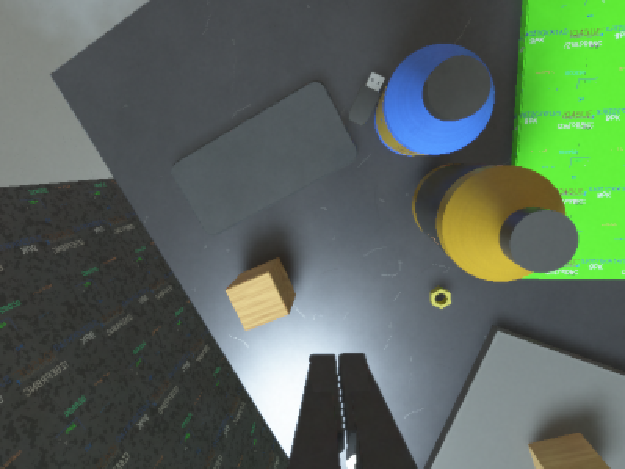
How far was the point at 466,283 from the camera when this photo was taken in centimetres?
33.3

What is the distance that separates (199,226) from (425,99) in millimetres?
234

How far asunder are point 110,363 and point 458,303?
50.1cm

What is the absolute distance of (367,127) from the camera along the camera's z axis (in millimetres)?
314

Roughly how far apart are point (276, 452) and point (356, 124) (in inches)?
31.40

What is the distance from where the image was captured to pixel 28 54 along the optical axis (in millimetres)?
966

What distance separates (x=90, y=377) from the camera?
0.512 m

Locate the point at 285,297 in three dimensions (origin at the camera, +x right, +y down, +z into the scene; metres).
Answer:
(-0.022, 0.053, 0.316)

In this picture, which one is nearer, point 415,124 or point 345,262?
point 415,124

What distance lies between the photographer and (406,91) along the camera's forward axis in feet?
0.683

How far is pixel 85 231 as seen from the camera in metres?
0.633

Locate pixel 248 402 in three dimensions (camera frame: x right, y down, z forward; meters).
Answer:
(-0.144, 0.375, 0.839)

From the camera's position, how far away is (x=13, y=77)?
38.68 inches

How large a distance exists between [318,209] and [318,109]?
0.282 feet

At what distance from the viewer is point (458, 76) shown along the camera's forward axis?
180 mm
